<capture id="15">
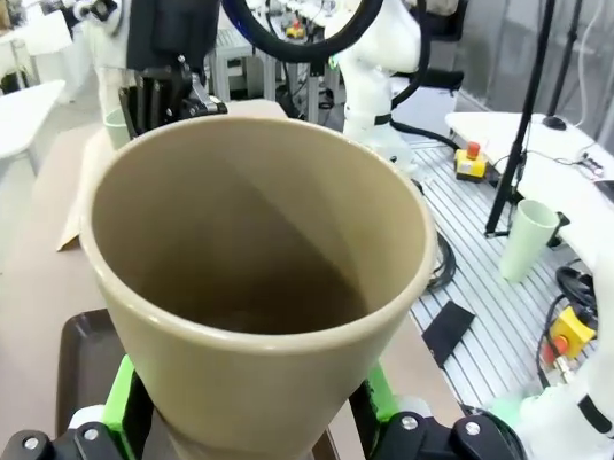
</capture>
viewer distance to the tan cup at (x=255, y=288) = 15.0 centimeters
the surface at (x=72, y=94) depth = 336.6 centimeters
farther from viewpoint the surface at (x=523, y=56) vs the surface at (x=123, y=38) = the surface at (x=523, y=56)
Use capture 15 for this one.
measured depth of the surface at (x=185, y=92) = 29.1 centimeters
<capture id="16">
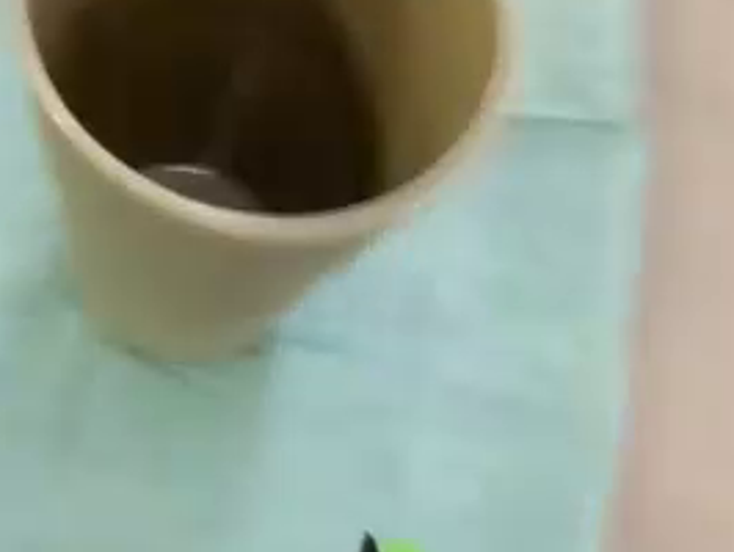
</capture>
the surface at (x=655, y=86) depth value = 39.5 centimeters
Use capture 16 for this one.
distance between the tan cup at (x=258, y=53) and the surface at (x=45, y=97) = 11.2 centimeters
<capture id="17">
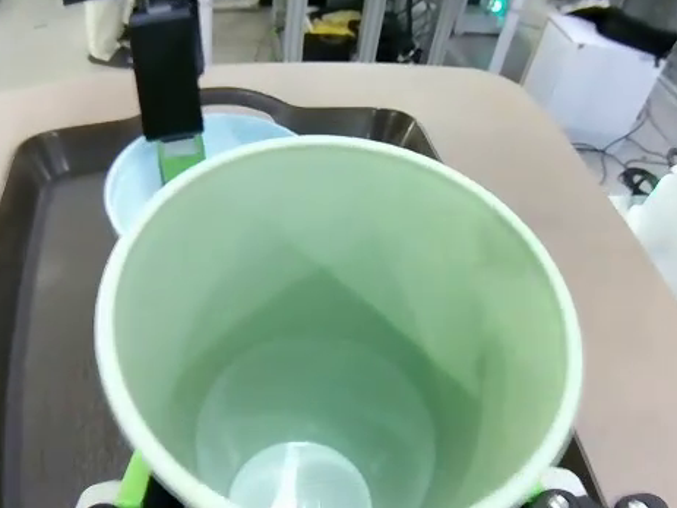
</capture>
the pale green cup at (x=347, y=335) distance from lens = 15.9 centimeters
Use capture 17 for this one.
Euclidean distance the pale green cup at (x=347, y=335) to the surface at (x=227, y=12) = 251.7 centimeters
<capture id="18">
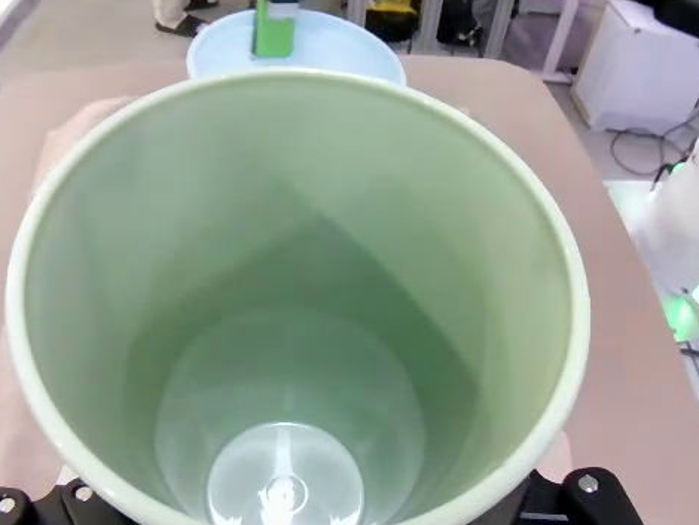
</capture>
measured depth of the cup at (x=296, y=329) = 16.3 centimeters
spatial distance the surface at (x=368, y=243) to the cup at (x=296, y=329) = 4.1 centimeters
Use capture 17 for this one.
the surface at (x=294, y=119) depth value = 36.7 centimeters
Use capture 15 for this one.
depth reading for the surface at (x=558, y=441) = 41.8 centimeters
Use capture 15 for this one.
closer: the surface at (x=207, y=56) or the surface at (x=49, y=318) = the surface at (x=207, y=56)
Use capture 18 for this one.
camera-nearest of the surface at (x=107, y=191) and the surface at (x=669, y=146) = the surface at (x=107, y=191)
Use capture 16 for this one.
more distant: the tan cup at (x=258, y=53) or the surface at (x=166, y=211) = the tan cup at (x=258, y=53)
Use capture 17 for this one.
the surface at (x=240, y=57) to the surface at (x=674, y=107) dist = 232.6 centimeters
